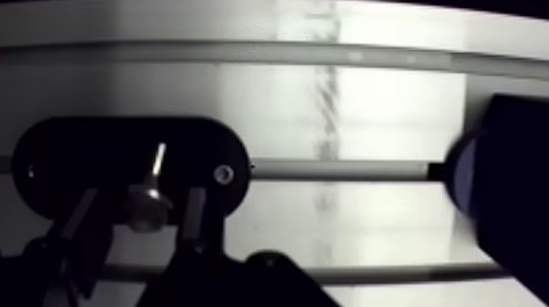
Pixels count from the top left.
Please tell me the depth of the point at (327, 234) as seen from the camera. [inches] The depth is 9.0 in.
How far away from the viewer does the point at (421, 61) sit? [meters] About 0.226 m.
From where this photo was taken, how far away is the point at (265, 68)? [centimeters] Maybe 21.5 cm.
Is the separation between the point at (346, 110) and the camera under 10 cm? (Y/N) N.
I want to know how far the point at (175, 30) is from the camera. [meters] About 0.209 m.
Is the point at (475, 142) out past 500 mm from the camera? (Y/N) N.
